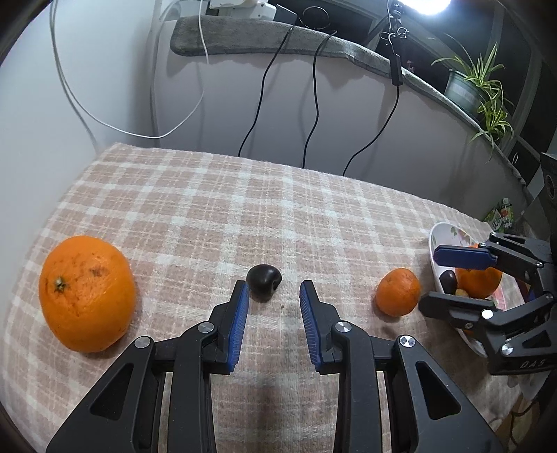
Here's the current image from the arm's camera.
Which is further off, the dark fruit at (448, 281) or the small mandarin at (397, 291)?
the dark fruit
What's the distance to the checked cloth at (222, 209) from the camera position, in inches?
7.5 in
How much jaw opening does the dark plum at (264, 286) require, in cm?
2.2 cm
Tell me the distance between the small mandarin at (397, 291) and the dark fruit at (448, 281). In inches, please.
3.5 in
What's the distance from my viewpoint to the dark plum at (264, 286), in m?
0.136 m
